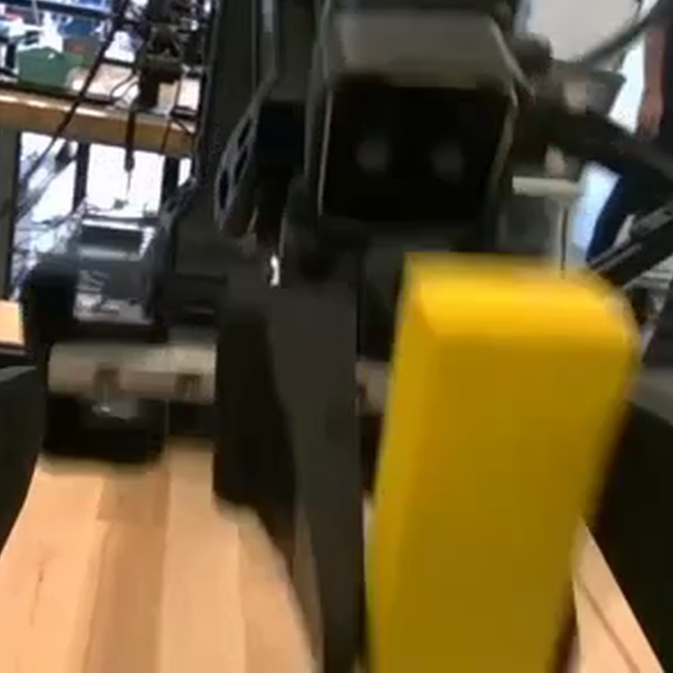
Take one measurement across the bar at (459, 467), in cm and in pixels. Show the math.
Physical size: about 2.6 cm
Endpoints: (377, 457), (600, 486)
Apparent size = sqrt((600 - 377)^2 + (486 - 457)^2) = 225 px
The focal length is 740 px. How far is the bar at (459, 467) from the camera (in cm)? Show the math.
Distance = focal length * physical size / apparent size = 740 * 2.6 / 225 = 8.6 cm
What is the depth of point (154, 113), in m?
1.782
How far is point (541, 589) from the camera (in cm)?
9.1
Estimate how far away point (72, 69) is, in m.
2.007
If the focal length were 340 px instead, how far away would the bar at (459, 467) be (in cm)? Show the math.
Distance = focal length * physical size / apparent size = 340 * 2.6 / 225 = 3.9 cm
